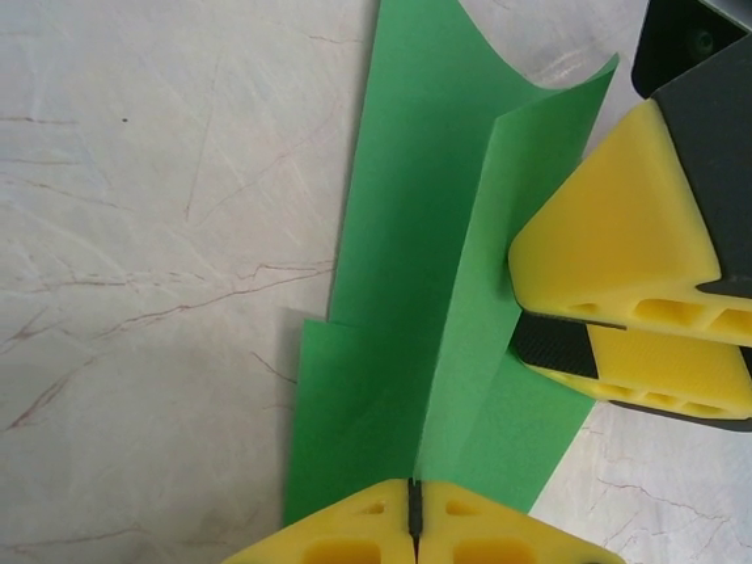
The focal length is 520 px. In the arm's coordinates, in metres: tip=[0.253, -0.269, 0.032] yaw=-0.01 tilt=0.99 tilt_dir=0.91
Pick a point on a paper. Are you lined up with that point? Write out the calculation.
Paper: at (409, 357)
Spot straight below the gripper: (362, 505)
Offset right in the picture ≈ 0.011 m
Offset up in the picture ≈ 0.032 m
Picture right, in the arm's axes = (cos(yaw), sin(yaw)) = (cos(-0.01), sin(-0.01)) = (1.000, -0.010)
Picture up, in the arm's axes = (-sin(yaw), cos(yaw)) = (0.010, 1.000)
Move = offset right * picture right + offset up * picture up = 0.011 * (1.000, -0.010) + 0.032 * (0.010, 1.000) = (0.011, 0.032) m
Target = tip + move = (0.253, -0.269) + (0.011, 0.032) = (0.264, -0.237) m
Length of the move = sqrt(0.011^2 + 0.032^2) = 0.034 m
Lined up (within 0.02 m)? 0.034 >= 0.02, so no
